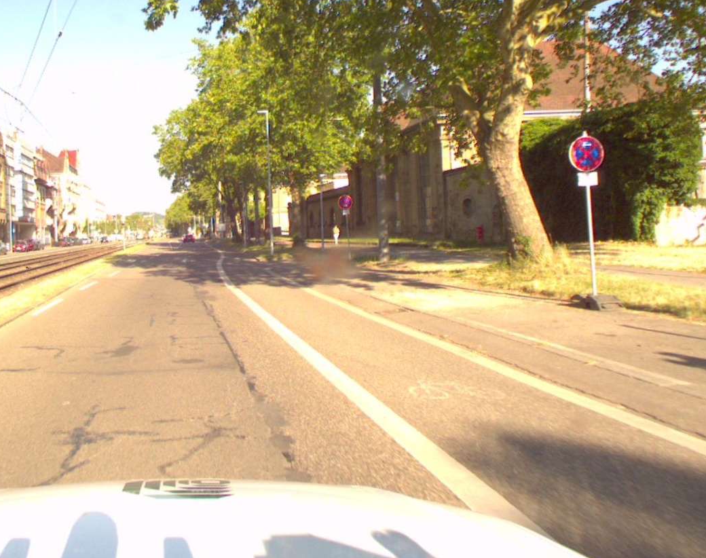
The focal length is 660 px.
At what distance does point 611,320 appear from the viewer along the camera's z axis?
11.4 metres

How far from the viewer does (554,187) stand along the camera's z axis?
33487mm

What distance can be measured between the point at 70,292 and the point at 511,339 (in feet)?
37.5

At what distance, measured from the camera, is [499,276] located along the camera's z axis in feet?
56.7

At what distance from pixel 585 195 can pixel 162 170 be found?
2110 inches

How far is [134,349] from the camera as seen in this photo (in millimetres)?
8447

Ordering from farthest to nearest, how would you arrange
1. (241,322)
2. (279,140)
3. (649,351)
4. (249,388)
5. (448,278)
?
(279,140) → (448,278) → (241,322) → (649,351) → (249,388)

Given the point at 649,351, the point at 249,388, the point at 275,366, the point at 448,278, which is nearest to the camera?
the point at 249,388

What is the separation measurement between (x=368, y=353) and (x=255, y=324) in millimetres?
2858

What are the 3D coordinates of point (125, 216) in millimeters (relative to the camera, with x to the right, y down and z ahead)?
(-21278, -5659, 58198)

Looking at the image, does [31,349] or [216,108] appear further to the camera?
[216,108]

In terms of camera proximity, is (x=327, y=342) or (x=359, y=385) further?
(x=327, y=342)

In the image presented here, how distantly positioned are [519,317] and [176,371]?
6565 millimetres

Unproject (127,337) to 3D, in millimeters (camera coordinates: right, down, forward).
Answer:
(-3393, 887, 9460)

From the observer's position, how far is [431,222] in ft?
162

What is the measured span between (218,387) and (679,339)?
241 inches

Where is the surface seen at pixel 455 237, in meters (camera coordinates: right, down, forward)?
(5.80, -2.65, 45.32)

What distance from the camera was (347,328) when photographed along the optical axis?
36.8 feet

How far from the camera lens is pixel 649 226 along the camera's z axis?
28.8 meters

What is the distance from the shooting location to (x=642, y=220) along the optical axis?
28795 millimetres

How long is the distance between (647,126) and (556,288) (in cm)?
1584

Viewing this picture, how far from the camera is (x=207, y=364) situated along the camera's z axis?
299 inches

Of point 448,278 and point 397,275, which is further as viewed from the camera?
point 397,275
